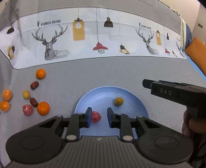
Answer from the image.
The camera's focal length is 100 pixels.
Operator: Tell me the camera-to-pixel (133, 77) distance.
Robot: 37.4 centimetres
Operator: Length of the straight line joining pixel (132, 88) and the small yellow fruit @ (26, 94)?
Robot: 35.2 centimetres
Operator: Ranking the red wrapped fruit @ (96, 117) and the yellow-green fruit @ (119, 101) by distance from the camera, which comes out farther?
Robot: the yellow-green fruit
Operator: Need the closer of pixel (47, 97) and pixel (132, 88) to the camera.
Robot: pixel (47, 97)
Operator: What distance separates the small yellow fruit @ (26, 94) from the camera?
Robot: 22.8 centimetres
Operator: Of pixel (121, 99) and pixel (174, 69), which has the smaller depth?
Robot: pixel (121, 99)
